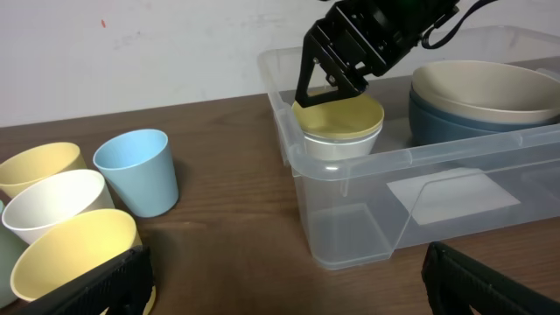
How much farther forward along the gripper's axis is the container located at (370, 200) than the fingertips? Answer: 104 mm
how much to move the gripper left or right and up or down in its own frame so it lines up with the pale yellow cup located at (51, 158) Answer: left 263 mm, down 70 mm
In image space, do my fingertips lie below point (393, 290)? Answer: no
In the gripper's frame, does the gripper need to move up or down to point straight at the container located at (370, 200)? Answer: down
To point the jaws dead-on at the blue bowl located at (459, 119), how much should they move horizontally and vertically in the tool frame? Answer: right 198 mm, down 27 mm
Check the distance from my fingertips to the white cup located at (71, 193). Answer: 283 mm
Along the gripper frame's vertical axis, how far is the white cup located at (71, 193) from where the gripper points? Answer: down 85 mm
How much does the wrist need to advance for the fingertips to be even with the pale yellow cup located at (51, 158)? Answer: 217 mm
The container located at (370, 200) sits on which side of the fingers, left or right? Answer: right
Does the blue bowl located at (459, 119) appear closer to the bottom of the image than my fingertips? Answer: no
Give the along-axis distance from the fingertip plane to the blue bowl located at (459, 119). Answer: 231 mm
